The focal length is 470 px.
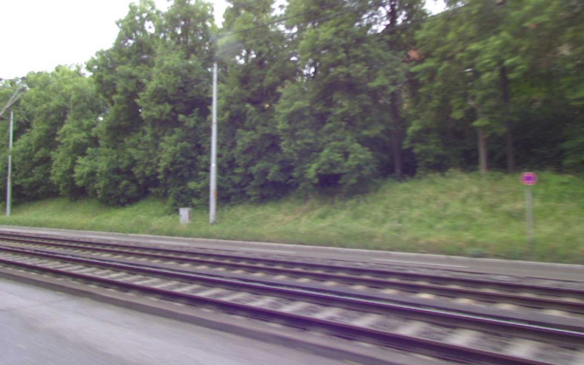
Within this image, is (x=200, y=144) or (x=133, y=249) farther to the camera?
(x=200, y=144)

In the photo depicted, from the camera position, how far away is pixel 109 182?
121 ft

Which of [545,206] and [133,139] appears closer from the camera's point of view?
[545,206]

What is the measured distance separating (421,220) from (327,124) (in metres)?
8.68

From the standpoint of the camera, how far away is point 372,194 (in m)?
24.8

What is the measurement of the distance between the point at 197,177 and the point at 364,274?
22.9 m

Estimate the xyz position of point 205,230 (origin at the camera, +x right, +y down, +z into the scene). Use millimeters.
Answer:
(-5028, 2697, 26595)

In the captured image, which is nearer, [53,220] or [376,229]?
[376,229]

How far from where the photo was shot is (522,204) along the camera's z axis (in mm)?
19458

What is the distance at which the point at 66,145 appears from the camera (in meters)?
41.4

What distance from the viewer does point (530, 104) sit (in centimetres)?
3019

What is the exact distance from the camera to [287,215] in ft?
84.4

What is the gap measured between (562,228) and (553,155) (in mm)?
12813

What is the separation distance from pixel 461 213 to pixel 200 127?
19672 millimetres

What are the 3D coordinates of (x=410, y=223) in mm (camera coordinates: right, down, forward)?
(5146, 1757, 20809)

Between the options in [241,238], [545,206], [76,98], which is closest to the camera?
[545,206]

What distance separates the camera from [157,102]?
111 feet

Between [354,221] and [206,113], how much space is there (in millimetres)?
16873

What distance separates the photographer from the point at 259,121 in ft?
96.7

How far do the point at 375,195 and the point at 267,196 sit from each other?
7167mm

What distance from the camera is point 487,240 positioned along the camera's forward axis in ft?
57.8

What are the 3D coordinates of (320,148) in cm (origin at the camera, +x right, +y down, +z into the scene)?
(151, -177, 2552)

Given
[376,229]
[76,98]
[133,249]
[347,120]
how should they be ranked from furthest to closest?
[76,98] > [347,120] > [376,229] > [133,249]
